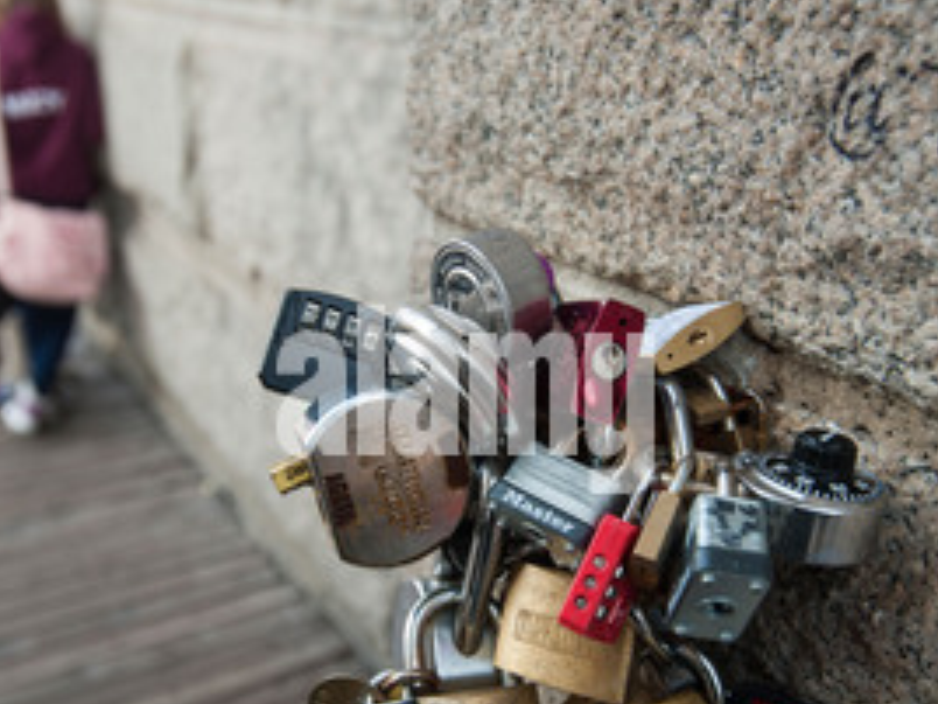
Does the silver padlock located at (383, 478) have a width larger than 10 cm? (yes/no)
No

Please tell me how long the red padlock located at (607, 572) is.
About 5.6 cm

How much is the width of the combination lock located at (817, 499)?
About 5.0 cm

